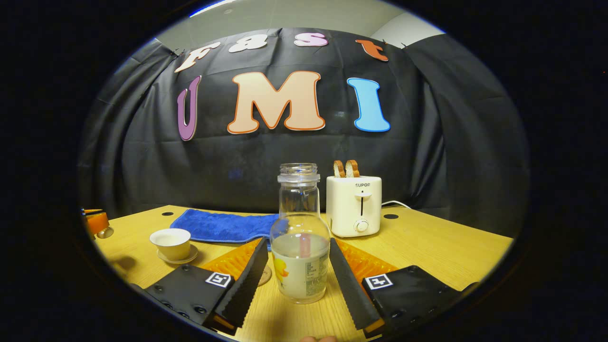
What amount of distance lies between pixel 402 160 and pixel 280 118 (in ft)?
1.779

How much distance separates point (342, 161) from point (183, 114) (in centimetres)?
75.6

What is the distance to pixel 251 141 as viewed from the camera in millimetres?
542

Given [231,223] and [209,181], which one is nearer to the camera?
[231,223]

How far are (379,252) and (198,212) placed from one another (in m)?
0.559

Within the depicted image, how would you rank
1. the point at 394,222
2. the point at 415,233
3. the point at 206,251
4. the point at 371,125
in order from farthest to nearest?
the point at 371,125
the point at 394,222
the point at 415,233
the point at 206,251

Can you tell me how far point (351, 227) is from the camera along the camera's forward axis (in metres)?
0.335

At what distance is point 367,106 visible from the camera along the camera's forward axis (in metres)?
0.546

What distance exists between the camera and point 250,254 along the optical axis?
0.354ft

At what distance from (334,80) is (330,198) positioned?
566 millimetres

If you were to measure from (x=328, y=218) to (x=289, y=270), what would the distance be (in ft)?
1.136

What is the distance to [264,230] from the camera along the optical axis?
334mm

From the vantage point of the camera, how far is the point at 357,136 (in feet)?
1.818

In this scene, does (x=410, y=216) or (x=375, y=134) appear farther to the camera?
(x=375, y=134)

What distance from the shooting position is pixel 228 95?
1.676ft

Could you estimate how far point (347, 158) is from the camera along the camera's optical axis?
1.842ft

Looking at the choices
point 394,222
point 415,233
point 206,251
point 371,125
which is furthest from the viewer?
point 371,125

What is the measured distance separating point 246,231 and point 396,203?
0.616 meters

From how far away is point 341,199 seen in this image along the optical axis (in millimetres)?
343

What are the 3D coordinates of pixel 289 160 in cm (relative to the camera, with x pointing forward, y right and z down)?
(55.7, -5.5, -6.2)

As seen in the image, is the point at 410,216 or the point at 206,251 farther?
the point at 410,216

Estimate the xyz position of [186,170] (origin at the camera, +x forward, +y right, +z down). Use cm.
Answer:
(52.5, -52.3, -2.1)

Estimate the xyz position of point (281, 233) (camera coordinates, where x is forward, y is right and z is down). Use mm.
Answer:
(129, -22, 62)
